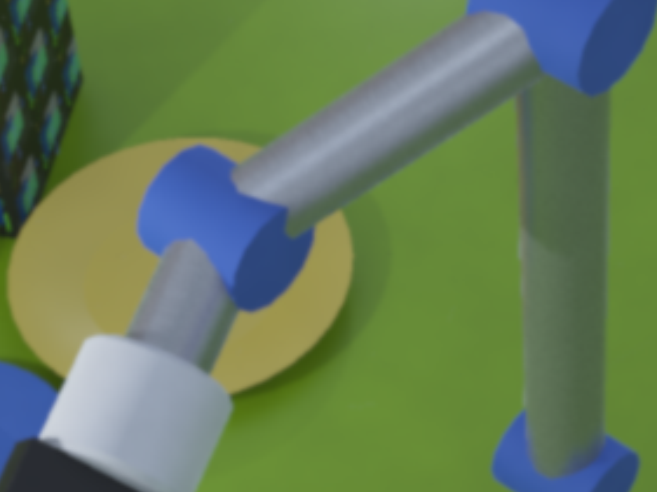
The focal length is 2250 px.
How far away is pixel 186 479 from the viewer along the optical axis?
3.046ft

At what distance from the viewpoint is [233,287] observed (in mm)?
954

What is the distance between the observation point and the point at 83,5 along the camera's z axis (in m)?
1.635

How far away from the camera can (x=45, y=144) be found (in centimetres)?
151.1

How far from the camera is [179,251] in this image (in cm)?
96.1

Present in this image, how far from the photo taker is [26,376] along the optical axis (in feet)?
4.575

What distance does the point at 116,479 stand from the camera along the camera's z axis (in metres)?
0.932
